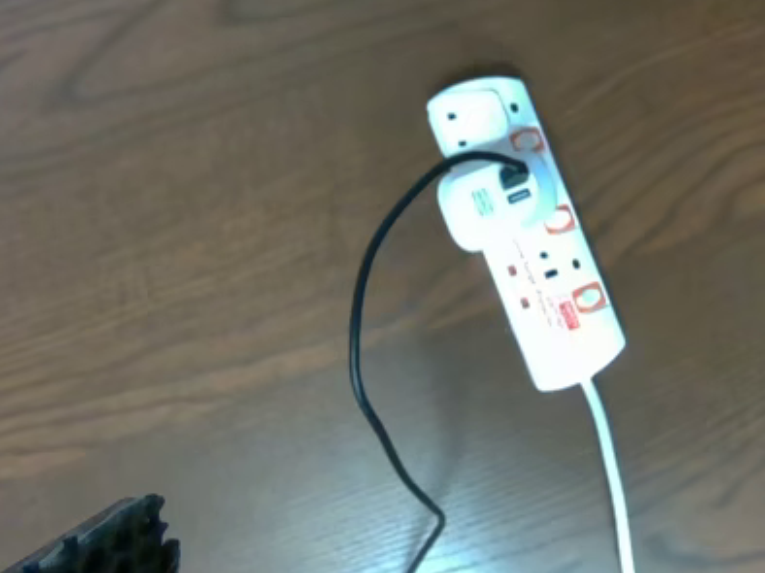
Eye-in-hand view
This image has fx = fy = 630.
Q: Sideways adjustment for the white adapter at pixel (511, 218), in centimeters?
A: right by 3.3
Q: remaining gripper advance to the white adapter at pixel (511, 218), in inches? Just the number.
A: 11.5
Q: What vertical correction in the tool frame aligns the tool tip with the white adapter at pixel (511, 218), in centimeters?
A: down by 4.0
